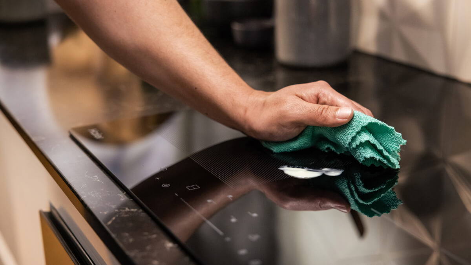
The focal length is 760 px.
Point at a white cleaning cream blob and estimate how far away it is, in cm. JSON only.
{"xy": [309, 172], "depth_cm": 91.6}
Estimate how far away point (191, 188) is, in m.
0.885
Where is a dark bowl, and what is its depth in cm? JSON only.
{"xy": [253, 32], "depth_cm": 155.4}
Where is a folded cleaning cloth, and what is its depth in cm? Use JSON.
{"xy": [351, 141], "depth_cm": 92.1}
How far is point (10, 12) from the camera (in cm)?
183.6
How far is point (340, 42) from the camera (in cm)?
139.6
